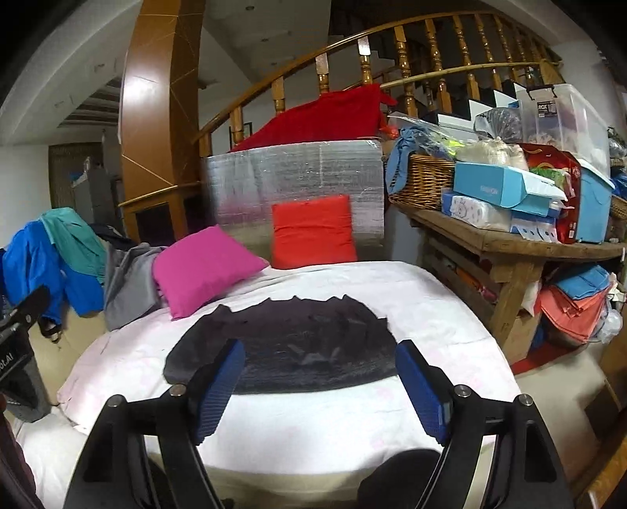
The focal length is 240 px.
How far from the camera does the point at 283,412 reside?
40.6 centimetres

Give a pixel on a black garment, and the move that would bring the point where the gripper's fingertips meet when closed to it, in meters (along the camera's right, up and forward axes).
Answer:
(298, 333), offset (-0.044, -0.095, 0.402)

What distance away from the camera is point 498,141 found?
0.521 meters

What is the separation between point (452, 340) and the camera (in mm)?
542

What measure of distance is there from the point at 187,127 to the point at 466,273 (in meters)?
1.731

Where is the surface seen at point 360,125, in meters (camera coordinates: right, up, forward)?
(0.224, 0.782, 1.062)

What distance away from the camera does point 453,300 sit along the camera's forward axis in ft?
2.355

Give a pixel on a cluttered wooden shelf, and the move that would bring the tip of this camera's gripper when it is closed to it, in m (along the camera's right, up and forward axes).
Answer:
(510, 243), offset (0.518, 0.123, 0.363)

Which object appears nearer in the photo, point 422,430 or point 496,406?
point 496,406

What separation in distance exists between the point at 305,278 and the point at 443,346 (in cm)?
57.4

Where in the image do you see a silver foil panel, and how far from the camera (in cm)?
(294, 176), 119.2 cm

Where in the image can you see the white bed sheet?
(431,313)

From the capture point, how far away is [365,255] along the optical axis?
1.364 meters

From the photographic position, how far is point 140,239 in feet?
3.614

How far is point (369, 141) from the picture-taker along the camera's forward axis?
1069 mm

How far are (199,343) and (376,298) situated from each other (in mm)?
550

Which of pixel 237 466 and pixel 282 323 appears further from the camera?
pixel 282 323

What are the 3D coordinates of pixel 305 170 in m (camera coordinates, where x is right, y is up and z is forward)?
(-0.066, 0.551, 1.175)

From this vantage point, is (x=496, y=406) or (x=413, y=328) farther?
(x=413, y=328)

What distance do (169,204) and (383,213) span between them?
114.5 cm

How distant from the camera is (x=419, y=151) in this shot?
76.4 cm
